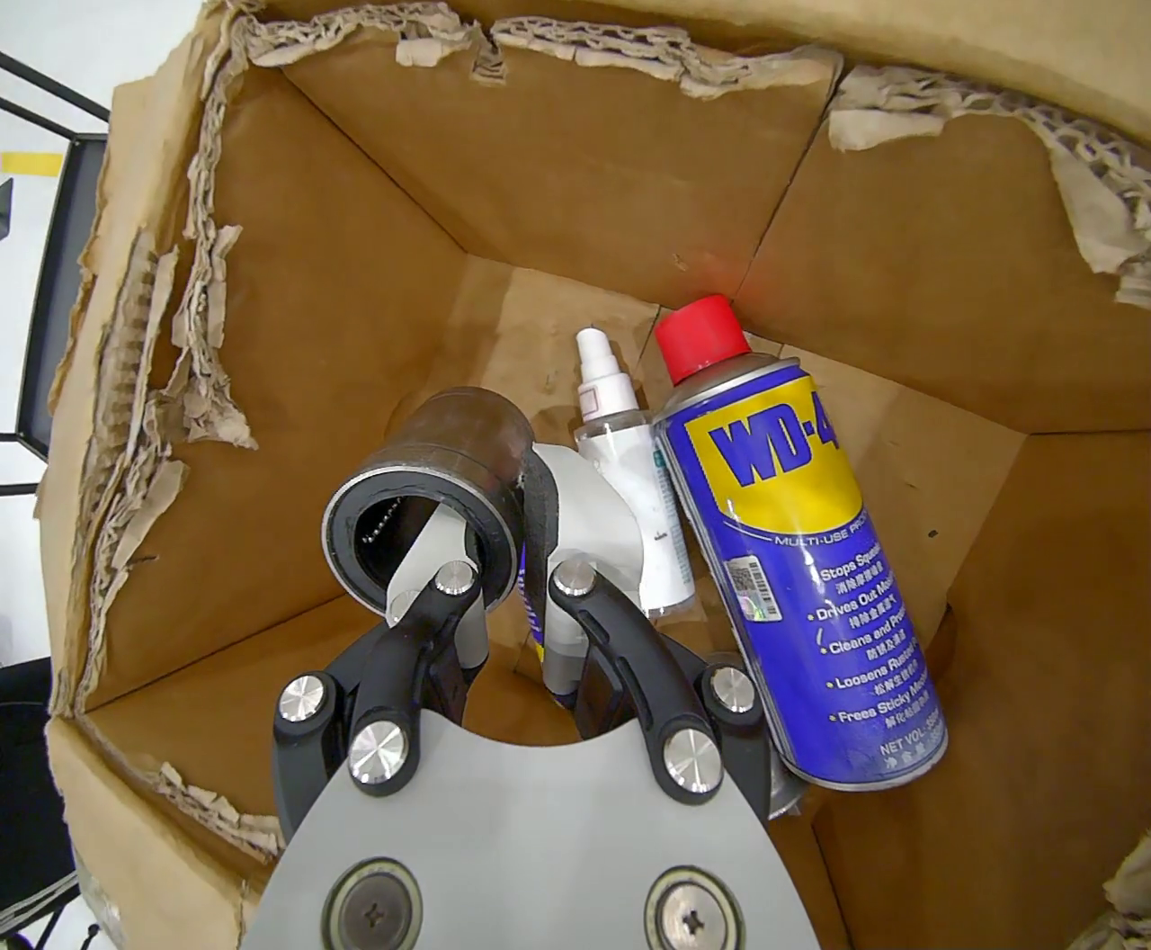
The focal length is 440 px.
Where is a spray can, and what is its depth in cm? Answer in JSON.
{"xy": [761, 470], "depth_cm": 15.3}
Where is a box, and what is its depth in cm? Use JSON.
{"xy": [353, 212], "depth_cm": 16.6}
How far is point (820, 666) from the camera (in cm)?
15.6
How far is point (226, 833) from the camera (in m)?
0.121
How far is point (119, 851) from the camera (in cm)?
11.9
